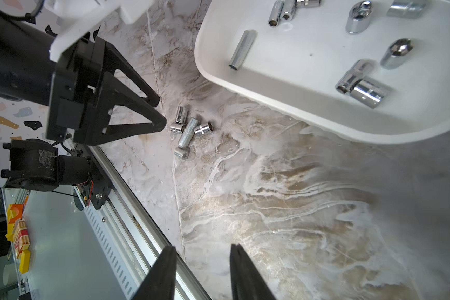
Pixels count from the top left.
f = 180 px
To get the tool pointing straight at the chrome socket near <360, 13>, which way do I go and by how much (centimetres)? 15.8 cm to the right and 12.8 cm up.
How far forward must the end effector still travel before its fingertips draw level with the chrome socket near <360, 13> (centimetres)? Estimated 15.7 cm.
